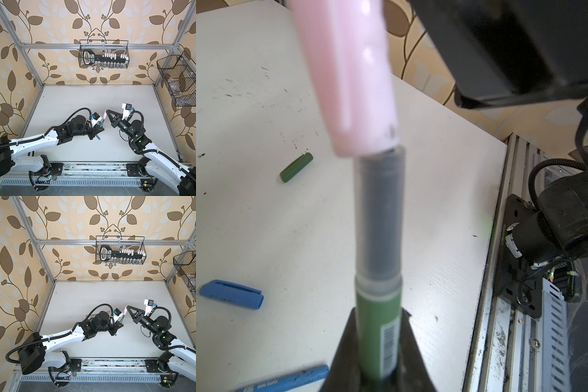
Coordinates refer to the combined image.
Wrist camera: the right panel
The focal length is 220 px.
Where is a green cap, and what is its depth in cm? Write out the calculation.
Pixel: (296, 167)
Opposite edges: (281, 179), (310, 153)
Size in pixels = √((310 - 281)² + (179 - 153)²) = 39 px
Physical size ≈ 5.7 cm
Distance = focal length · physical size / size in pixels = 220 · 5.7 / 39 = 32.2 cm
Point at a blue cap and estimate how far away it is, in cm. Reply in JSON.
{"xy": [232, 294], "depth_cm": 22.1}
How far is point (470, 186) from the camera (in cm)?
41.3
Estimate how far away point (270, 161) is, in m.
0.321
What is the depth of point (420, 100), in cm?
51.6
